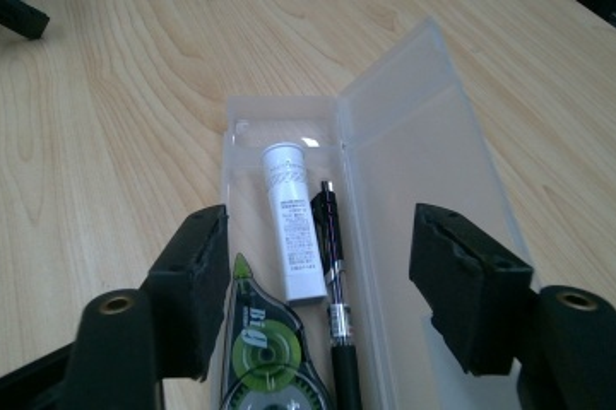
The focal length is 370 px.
Question: How much jaw opening does the small white tube require? I need it in meters. Roughly is fine. Just the number.
Answer: 0.02

Question: i need the depth for the small white tube
I need it in meters. Roughly is fine. Just the number.
Answer: 0.21

Question: Say the depth of the black pen. I need it in meters. Roughly is fine. Just the number.
Answer: 0.21

